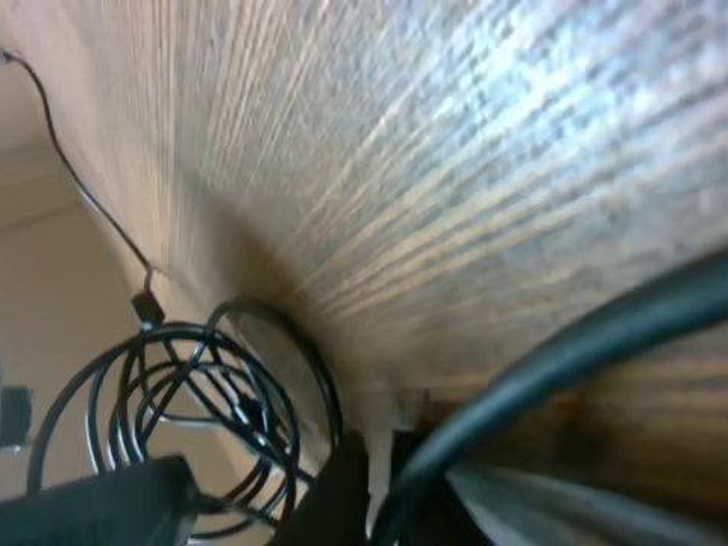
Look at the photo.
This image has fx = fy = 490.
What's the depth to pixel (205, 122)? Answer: 11.3 centimeters
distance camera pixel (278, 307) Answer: 13.5 centimeters
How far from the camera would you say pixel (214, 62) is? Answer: 9.3 centimeters
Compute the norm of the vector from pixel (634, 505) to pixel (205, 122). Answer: 10.7 centimeters
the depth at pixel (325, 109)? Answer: 6.9 centimeters
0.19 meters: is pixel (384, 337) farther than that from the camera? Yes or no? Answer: no
